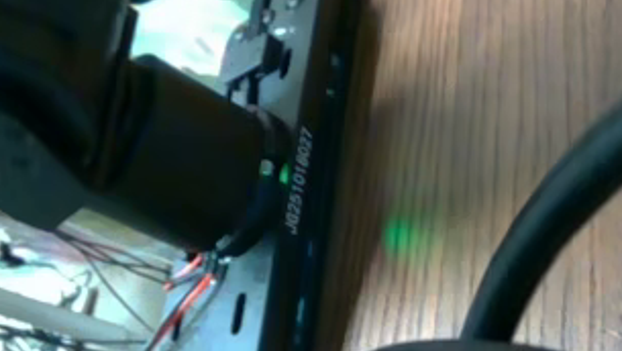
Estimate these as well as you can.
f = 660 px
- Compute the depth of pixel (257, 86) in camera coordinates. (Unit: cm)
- 30 cm from the camera.
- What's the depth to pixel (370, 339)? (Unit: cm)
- Somewhere near 23 cm.
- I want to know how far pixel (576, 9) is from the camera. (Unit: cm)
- About 22 cm.
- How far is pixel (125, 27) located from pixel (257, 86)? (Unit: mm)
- About 88 mm apart.
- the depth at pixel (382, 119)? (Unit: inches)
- Around 11 in.
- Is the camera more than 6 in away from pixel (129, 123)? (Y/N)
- Y
